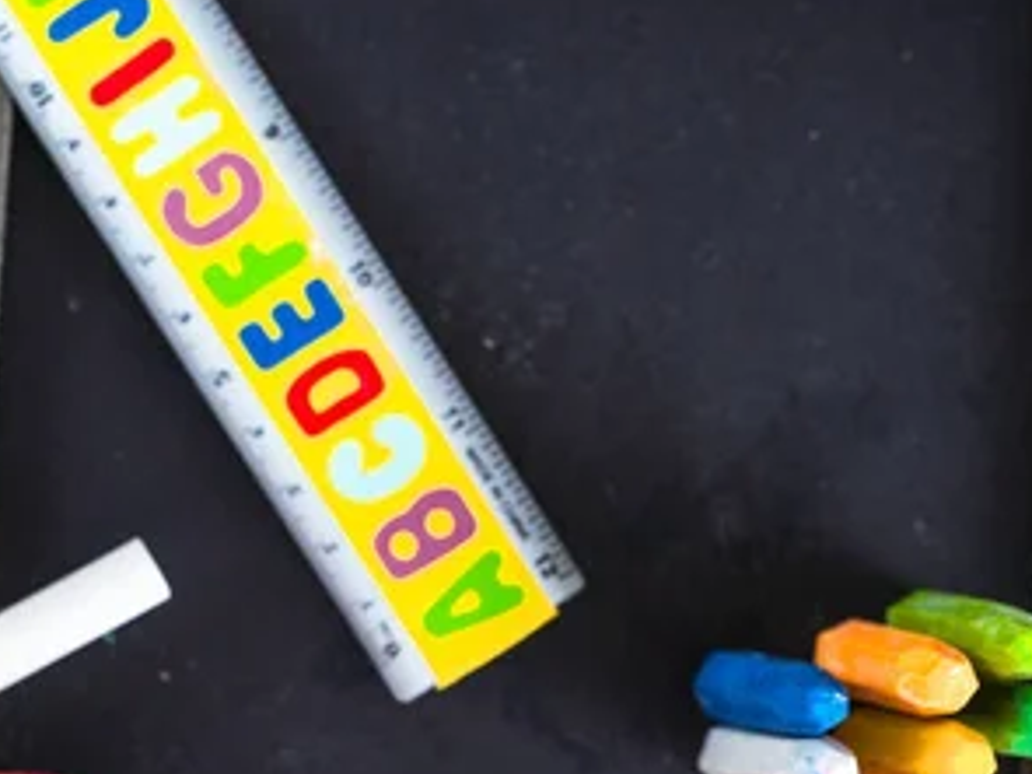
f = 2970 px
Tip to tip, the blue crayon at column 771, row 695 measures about 2.2 centimeters.
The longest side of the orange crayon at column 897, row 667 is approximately 2.3 centimeters.
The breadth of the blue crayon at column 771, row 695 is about 1.1 centimeters.
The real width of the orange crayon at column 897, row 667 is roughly 1.1 centimeters.
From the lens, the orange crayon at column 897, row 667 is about 42.3 centimeters away.
